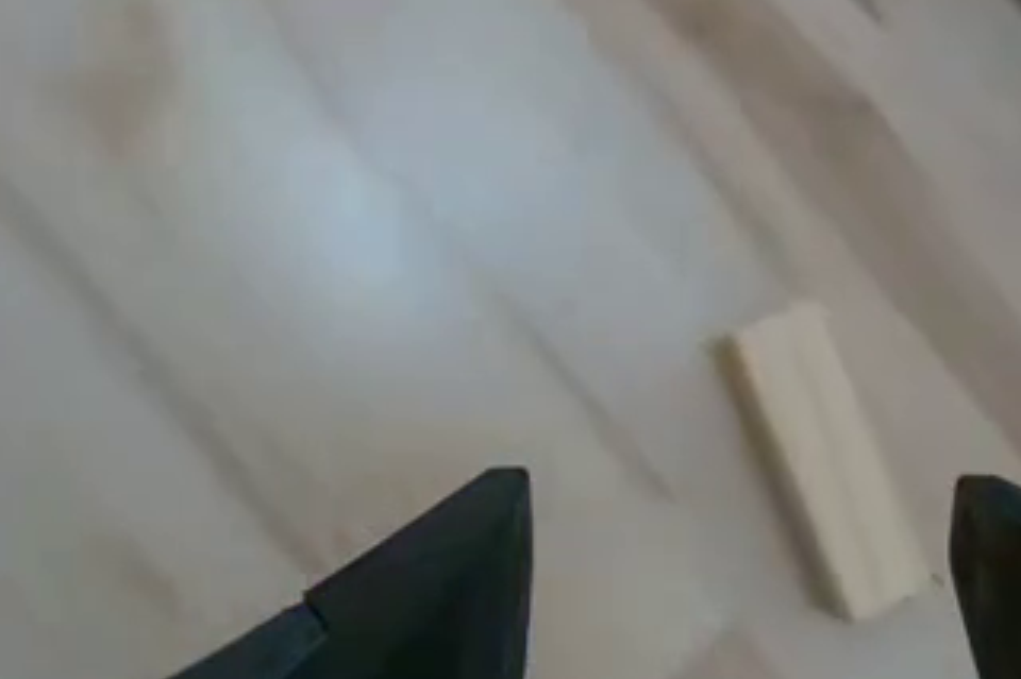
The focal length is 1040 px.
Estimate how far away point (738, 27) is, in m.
0.272
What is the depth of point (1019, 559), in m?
0.090
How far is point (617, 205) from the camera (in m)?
0.257
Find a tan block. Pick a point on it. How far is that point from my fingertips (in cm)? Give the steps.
Where the fingertips would meet: at (759, 510), depth ≈ 10.9 cm
Tan block: at (831, 460), depth ≈ 24.9 cm
Forward = object depth - fingertip depth = 24.9 - 10.9 = 14.0 cm
Right of the fingertips ≈ 3.1 cm
Down from the fingertips ≈ 1.2 cm
Total distance = sqrt(forward^2 + right^2 + down^2) = sqrt(14.0^2 + 3.1^2 + 1.2^2) = 14.4 cm
